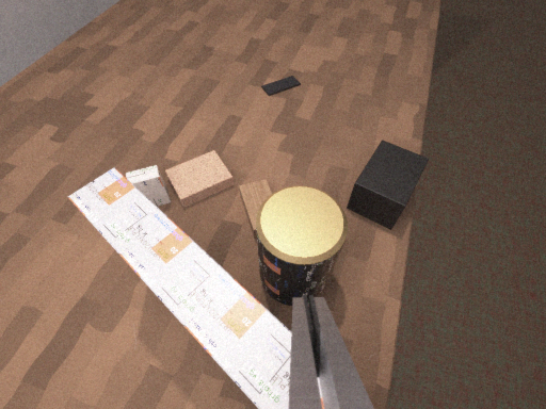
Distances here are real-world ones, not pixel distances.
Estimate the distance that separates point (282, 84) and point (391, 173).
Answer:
264 mm.
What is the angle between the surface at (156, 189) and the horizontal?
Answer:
90°.
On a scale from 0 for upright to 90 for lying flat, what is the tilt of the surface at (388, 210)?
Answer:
0°.
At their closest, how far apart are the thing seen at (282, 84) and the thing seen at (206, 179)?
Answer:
155 mm.
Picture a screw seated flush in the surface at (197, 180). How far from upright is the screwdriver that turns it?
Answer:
0°.
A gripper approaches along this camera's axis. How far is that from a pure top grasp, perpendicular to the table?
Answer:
35°.
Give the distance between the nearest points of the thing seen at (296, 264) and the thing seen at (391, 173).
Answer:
71 mm.
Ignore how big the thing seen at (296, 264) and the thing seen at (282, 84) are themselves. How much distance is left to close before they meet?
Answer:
268 mm.
